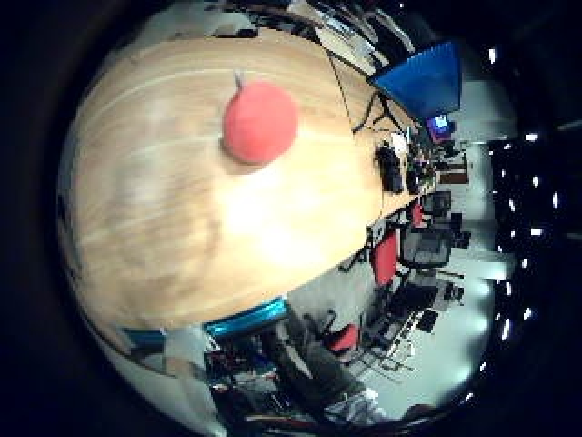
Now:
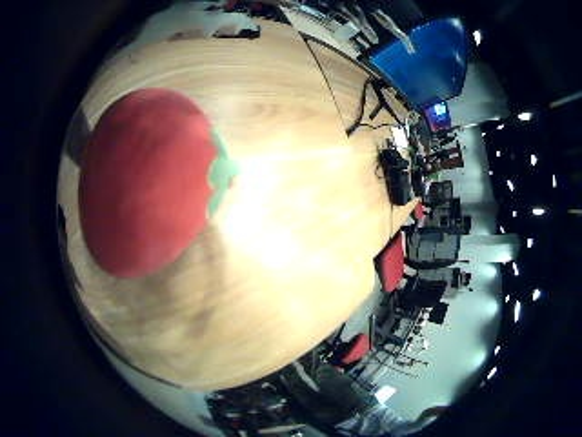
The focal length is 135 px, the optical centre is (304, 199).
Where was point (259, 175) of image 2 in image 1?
[303, 143]
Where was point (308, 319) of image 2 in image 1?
[318, 243]
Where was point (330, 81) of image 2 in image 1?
[345, 91]
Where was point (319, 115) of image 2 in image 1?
[336, 117]
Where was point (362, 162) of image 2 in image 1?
[362, 155]
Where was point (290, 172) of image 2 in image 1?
[318, 145]
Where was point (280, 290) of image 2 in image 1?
[306, 210]
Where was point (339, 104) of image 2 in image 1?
[349, 110]
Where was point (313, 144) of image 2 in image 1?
[331, 133]
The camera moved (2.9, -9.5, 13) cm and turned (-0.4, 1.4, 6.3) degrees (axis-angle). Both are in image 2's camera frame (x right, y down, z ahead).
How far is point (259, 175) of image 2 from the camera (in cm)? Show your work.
Match in image 1: (303, 143)
Lens distortion: small
With the camera's turn undone = (303, 143) rotated by (0.4, -1.4, -6.3) degrees = (293, 142)
Disparity in x = 293 - 259 = 34 px
Pixels from centre = 293 - 304 = -11 px
Depth = (focal length · move right - pixels from centre · move ahead) / disparity = (135 · 2.9 - (-11) · 13) / 34 = (391.5 - (-143)) / 34 = 534.5 / 34 = 15.7 cm
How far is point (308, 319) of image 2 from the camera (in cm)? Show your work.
Match in image 1: (318, 243)
Lens distortion: too large to triangulate
Depth by eye ≈ 17.0 cm
